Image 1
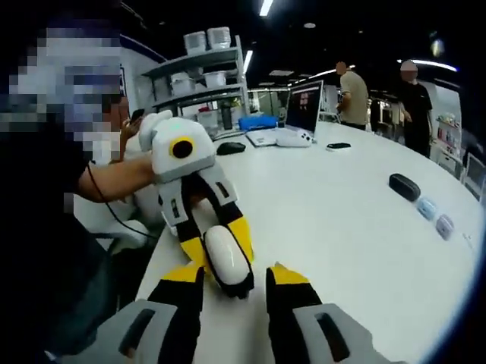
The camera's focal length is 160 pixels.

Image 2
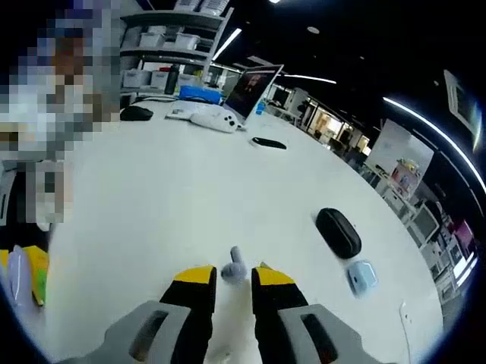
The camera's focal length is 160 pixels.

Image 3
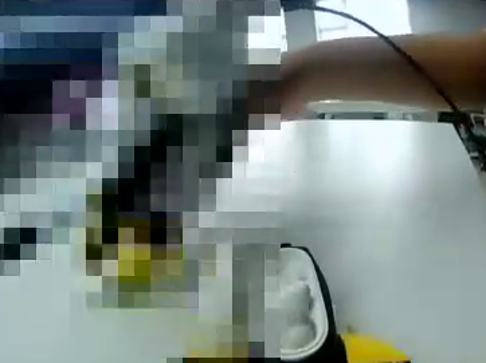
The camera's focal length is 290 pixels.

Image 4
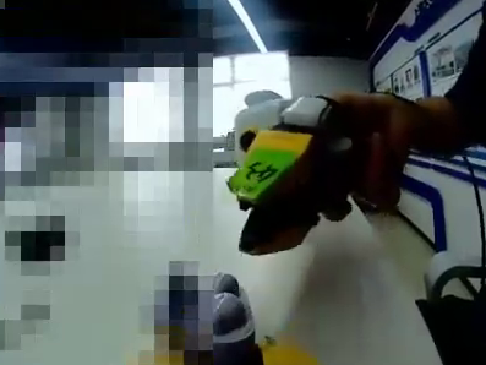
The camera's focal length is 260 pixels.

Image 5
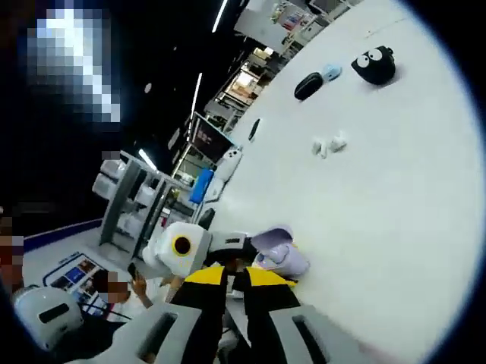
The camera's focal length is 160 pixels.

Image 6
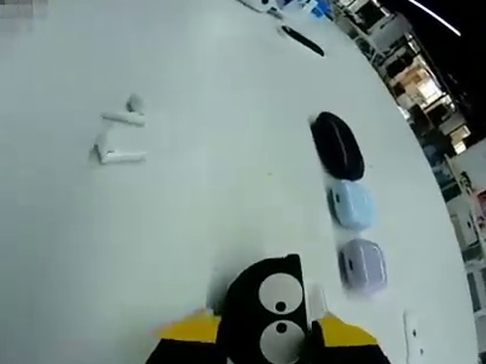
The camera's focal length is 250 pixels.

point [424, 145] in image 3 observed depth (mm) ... 445
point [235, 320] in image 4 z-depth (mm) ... 90
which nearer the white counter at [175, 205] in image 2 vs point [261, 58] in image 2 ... white counter at [175, 205] in image 2
